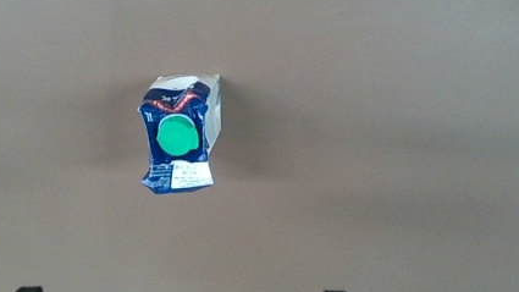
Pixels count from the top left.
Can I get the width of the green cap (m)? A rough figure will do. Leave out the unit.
0.03

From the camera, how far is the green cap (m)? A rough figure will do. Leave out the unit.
0.39

